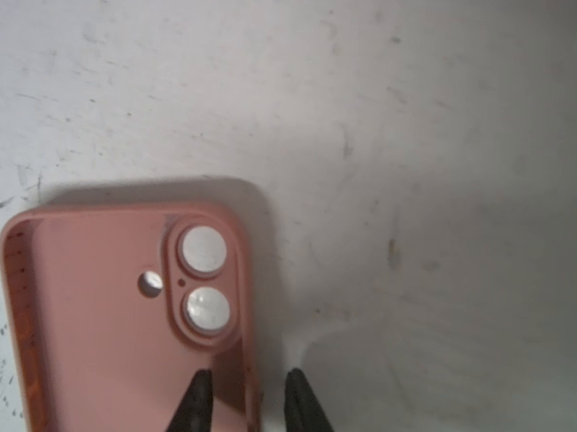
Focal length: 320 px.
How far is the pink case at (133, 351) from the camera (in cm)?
10.2
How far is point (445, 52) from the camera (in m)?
0.082
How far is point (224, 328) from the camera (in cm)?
9.8
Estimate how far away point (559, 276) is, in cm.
8.7
